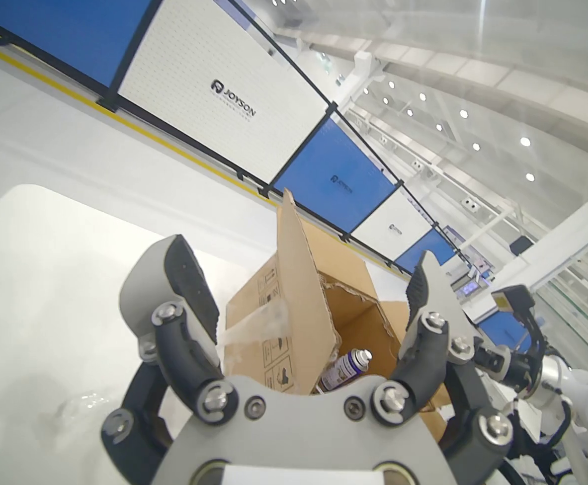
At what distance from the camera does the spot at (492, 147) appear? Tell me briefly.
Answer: It's roughly 7.65 meters from the lens.
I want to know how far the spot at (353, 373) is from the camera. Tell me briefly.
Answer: The camera is 0.44 meters from the spot at (353, 373).
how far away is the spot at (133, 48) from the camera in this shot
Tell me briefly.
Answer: I'd estimate 1.56 meters.
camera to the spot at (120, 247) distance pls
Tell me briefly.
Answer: 0.39 meters.
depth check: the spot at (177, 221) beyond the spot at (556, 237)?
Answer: No
